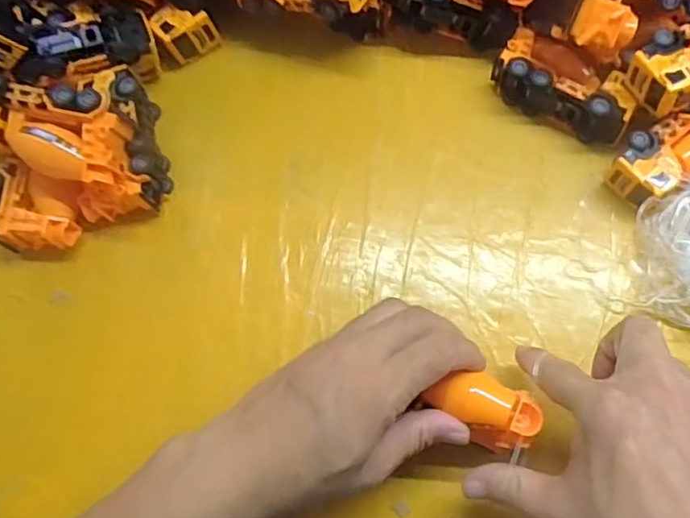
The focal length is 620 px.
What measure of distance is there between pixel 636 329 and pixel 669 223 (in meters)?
0.111

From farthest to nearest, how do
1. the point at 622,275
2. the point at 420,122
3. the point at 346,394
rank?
the point at 420,122
the point at 622,275
the point at 346,394

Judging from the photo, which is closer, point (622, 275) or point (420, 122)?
point (622, 275)

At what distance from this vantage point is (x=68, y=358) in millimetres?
417

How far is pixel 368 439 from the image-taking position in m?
0.310

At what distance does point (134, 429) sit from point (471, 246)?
0.247 m

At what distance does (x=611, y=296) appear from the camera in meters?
0.398

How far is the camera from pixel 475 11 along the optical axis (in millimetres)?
432

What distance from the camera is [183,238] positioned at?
44.5 centimetres

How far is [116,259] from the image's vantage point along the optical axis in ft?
1.447

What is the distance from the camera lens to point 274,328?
41.9 centimetres

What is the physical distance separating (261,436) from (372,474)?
6.1cm

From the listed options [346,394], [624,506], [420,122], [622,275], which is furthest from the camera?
[420,122]

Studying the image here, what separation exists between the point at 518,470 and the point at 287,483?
119mm

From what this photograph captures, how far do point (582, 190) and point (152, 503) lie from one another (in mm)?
328

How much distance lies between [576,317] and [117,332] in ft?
0.990

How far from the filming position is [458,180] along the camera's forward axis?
435 mm

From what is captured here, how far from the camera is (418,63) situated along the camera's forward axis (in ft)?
1.558

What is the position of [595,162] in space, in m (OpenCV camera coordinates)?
(0.181, -0.070, 0.429)

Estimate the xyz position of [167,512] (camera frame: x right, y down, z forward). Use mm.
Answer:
(-82, 120, 306)

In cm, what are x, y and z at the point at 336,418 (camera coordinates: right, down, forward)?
(-0.3, 7.8, 30.8)

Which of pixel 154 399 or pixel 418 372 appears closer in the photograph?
pixel 418 372

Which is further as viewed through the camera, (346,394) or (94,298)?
(94,298)
